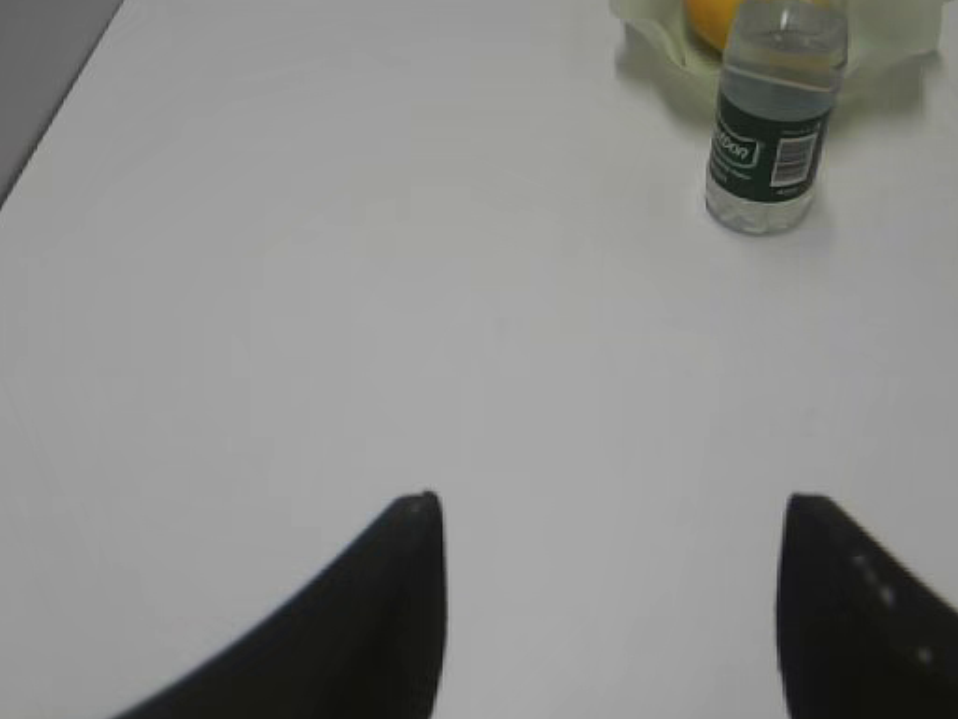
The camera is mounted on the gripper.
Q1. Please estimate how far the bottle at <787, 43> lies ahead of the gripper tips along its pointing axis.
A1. 33.7 cm more.

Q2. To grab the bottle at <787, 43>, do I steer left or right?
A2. Going by the photo, right.

